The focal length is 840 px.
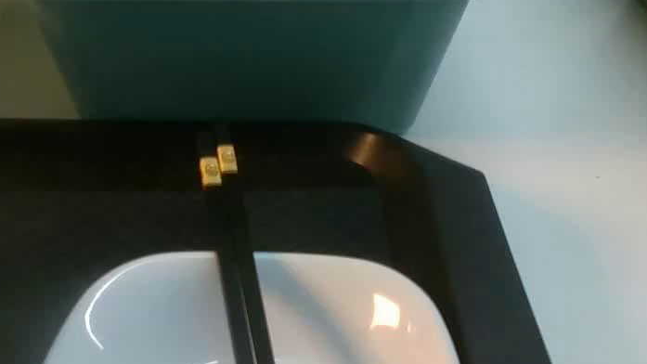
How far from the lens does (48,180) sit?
0.383 meters

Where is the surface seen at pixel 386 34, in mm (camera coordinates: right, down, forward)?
(27, -64, 374)

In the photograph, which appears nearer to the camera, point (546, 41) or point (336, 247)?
point (336, 247)

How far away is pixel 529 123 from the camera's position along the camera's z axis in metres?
0.450

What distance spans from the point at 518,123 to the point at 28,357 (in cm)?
27.6

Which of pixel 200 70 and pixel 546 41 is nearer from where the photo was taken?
pixel 200 70

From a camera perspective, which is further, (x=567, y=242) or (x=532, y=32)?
(x=532, y=32)

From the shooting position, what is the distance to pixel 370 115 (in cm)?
41.9

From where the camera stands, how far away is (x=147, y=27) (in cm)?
36.3

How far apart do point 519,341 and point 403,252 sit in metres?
0.074

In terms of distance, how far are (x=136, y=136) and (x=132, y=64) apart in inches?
1.48

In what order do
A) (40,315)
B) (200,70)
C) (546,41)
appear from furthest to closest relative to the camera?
(546,41) → (200,70) → (40,315)

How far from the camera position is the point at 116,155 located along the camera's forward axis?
398 millimetres

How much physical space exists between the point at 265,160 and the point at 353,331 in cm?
13.4

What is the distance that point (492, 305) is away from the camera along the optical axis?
0.298 m

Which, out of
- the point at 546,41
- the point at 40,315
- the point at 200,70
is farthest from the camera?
the point at 546,41

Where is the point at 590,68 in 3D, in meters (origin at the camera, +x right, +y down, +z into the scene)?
(0.155, -0.066, 0.503)

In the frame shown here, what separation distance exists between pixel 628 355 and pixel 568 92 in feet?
0.655

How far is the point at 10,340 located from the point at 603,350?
220mm

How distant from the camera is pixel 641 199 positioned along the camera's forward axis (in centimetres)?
39.9

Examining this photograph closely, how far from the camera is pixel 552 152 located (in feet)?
1.402

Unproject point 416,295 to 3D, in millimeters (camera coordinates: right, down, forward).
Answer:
(31, 38, 282)

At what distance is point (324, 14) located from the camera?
1.188 ft
